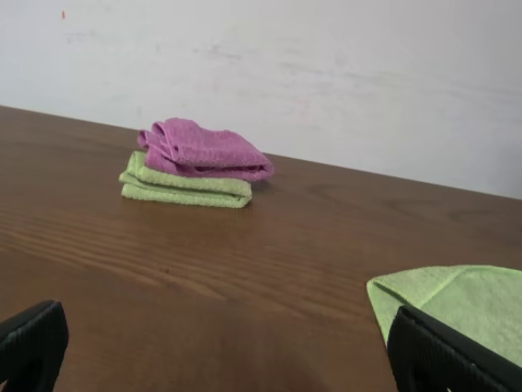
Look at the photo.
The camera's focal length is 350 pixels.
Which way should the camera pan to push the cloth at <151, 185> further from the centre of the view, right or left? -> right
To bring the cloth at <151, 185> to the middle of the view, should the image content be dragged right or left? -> right
